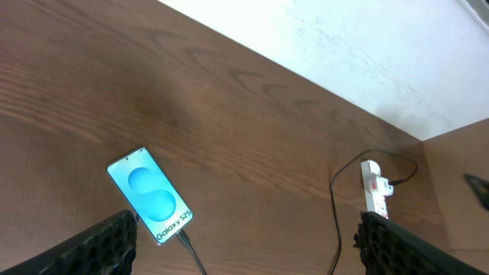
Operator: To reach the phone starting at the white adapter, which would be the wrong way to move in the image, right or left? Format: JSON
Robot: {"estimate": "right"}
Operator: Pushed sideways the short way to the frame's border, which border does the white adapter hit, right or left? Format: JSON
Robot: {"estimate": "right"}
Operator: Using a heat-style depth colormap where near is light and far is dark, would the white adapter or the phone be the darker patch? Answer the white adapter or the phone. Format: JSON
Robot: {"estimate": "the white adapter"}
